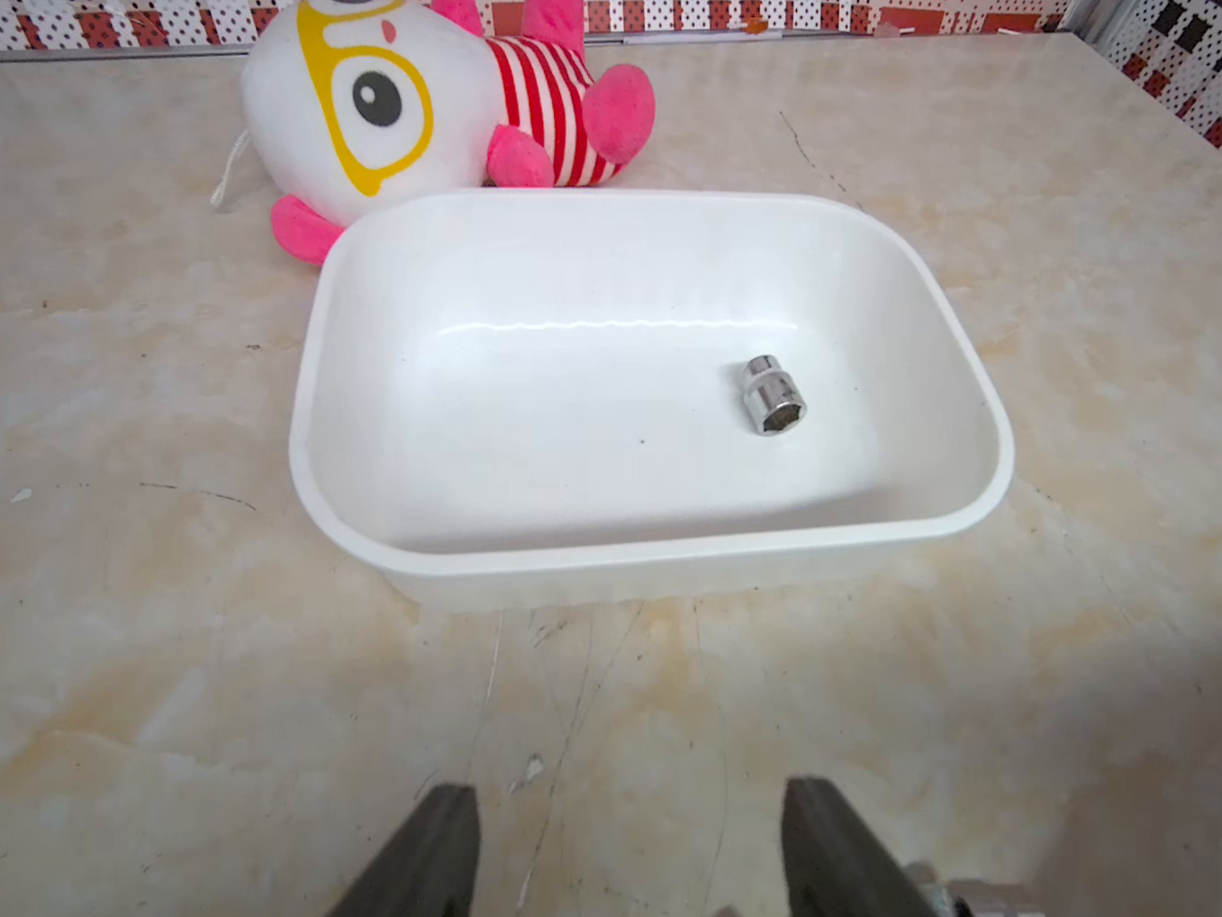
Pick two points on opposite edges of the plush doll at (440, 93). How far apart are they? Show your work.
Actual size ≈ 18.0 cm
Endpoints: (256, 147), (583, 53)
Size in pixels = √((583 − 256)² + (147 − 53)²) = 340 px
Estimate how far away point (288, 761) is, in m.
0.200
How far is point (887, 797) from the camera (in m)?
0.213
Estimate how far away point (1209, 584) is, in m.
0.273
